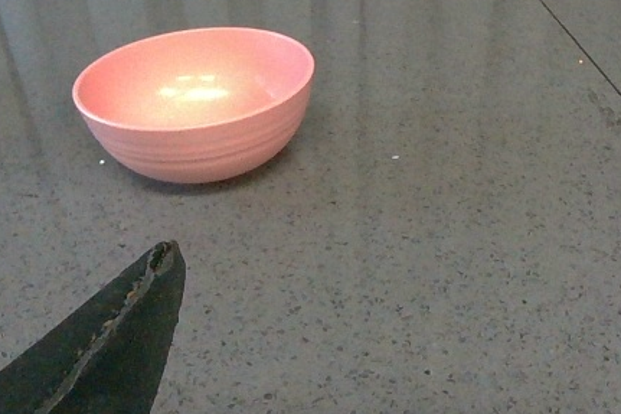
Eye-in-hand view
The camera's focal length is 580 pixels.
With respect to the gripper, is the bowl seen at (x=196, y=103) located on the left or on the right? Left.
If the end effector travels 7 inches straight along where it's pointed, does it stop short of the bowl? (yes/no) Yes.
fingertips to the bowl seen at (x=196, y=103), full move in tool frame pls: 4.5 inches to the left, 4.5 inches down, 10.6 inches forward.
